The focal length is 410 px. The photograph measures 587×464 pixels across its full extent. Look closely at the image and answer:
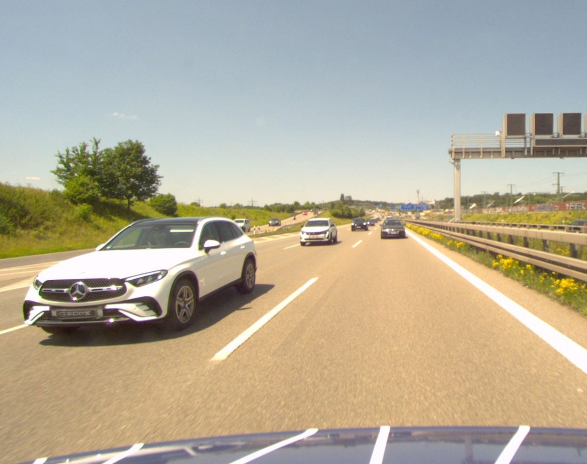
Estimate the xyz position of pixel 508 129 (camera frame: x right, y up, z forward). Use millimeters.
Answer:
(14606, 6960, 25282)

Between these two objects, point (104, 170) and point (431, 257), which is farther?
point (104, 170)

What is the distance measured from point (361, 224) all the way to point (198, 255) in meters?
44.1

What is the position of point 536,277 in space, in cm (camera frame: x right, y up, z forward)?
(561, -107, 855)

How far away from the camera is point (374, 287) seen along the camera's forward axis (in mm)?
9686

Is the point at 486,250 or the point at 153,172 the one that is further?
the point at 153,172

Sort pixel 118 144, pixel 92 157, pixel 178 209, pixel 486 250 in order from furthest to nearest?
pixel 178 209 > pixel 118 144 > pixel 92 157 > pixel 486 250

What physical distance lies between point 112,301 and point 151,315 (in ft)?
1.62

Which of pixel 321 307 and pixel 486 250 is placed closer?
pixel 321 307

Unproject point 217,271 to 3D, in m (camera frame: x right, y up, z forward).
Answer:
(-1.20, -0.67, 7.59)

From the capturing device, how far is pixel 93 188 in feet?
149

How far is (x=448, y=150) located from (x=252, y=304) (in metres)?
22.6

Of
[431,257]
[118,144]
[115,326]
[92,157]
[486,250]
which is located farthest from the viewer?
[118,144]

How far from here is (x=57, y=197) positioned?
137 ft

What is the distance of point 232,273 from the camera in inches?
326

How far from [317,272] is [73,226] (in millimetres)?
32491

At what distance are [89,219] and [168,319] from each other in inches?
1548

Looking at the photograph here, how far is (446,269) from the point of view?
11983mm

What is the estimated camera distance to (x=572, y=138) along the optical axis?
24148mm

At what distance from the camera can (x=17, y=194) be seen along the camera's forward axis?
38924 millimetres

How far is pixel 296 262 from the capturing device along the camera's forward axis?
53.6ft

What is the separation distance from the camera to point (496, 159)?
86.5 feet

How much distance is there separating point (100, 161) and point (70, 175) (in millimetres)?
3089
